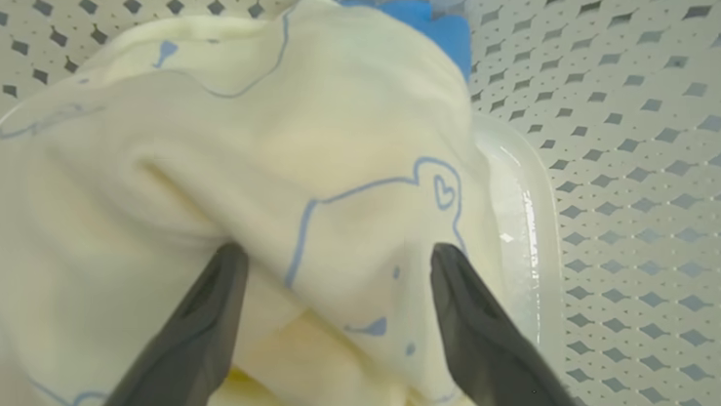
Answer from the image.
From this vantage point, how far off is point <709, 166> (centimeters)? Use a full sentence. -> From the lens, point <709, 166> is about 14.7 centimeters away.
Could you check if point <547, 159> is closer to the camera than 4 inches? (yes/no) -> no
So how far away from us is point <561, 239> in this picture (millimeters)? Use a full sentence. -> Seen from the camera, point <561, 239> lies at a depth of 199 millimeters.
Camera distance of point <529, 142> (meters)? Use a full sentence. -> Point <529, 142> is at a depth of 0.201 meters.
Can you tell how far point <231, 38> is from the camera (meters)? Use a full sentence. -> The z-distance from the camera to point <231, 38> is 0.156 meters.
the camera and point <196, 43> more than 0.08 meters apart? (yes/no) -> yes
